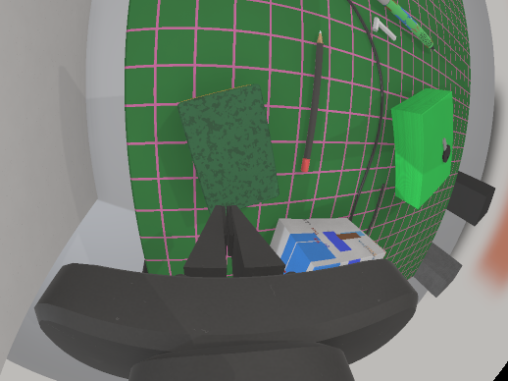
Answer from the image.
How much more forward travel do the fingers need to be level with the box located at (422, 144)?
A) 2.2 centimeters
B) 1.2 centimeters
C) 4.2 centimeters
C) 4.2 centimeters
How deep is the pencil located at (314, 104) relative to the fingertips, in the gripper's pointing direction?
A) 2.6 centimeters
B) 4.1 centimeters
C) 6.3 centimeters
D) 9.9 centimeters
C) 6.3 centimeters
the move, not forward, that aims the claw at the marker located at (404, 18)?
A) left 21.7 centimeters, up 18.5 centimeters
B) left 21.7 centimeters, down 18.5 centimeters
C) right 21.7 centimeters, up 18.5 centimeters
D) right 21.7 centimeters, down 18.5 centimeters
C) right 21.7 centimeters, up 18.5 centimeters
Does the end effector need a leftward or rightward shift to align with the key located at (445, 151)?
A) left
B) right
B) right
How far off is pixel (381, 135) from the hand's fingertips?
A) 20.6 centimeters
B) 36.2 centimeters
A) 20.6 centimeters
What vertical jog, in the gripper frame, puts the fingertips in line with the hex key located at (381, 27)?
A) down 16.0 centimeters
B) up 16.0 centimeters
B) up 16.0 centimeters
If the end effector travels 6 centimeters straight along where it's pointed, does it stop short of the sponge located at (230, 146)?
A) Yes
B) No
B) No
